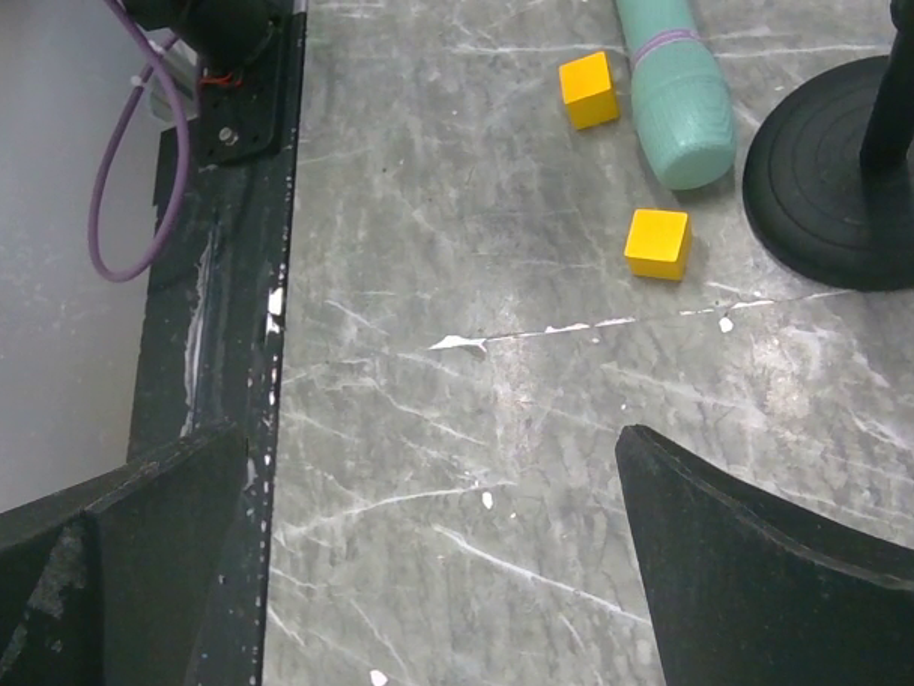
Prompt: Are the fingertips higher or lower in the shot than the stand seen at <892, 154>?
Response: lower

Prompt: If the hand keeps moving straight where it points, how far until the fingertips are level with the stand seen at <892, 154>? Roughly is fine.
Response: approx. 16 centimetres

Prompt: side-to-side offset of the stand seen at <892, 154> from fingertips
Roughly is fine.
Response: 19 centimetres to the right

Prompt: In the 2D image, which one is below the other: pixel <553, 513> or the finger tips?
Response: pixel <553, 513>

